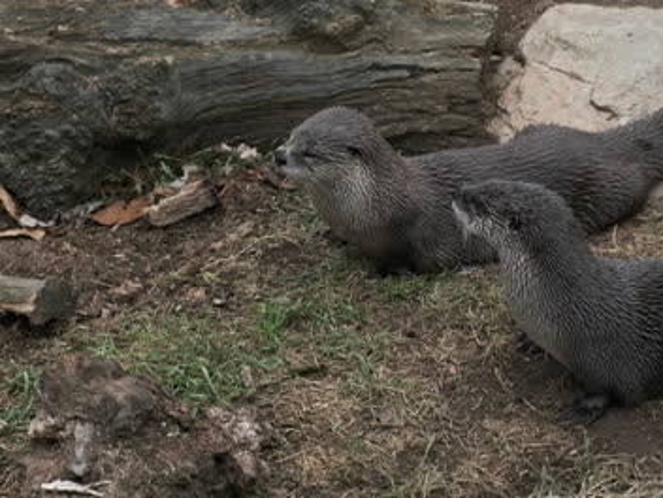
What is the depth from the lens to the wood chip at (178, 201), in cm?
439.1
